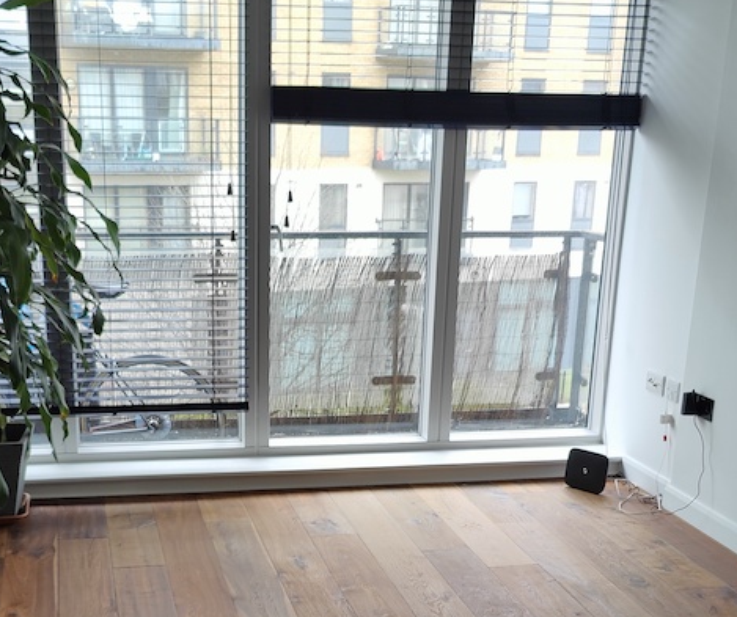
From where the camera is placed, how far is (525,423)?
13.2ft

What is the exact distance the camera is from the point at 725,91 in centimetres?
325

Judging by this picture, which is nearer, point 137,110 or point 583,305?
point 137,110

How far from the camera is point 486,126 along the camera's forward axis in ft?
11.6

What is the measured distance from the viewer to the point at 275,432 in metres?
3.75

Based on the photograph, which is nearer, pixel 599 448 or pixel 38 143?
pixel 38 143

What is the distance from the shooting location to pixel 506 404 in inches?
156

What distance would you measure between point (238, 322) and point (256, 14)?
122 cm

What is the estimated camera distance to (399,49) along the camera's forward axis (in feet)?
11.2

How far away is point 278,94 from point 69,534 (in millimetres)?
1850

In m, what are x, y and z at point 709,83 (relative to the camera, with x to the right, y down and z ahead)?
(1.28, -0.85, 3.33)

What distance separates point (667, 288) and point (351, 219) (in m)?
1.32

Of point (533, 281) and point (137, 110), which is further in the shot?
point (533, 281)

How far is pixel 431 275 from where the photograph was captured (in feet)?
12.1

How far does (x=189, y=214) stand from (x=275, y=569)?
1.40 metres

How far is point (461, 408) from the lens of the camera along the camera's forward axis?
3.92 meters

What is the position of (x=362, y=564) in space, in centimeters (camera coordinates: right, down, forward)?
(-3, 90, 302)

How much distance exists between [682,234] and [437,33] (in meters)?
1.26

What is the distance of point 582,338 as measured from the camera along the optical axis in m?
3.97

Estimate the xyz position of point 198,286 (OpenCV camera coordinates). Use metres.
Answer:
(-0.69, -0.09, 3.42)

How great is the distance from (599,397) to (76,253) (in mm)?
2435
